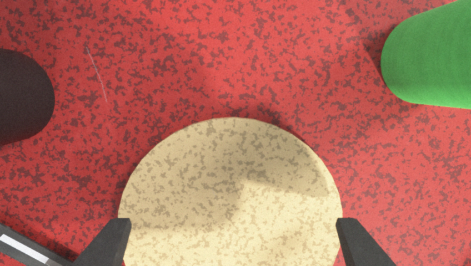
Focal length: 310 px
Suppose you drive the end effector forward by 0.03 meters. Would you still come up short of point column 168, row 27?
Yes.
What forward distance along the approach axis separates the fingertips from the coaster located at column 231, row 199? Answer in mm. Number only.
10
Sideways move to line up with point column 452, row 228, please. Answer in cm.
9.5 to the right
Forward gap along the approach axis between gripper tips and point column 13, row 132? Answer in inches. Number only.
0.4
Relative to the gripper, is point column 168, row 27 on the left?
Yes.
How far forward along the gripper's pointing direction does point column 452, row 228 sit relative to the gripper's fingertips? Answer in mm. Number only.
9
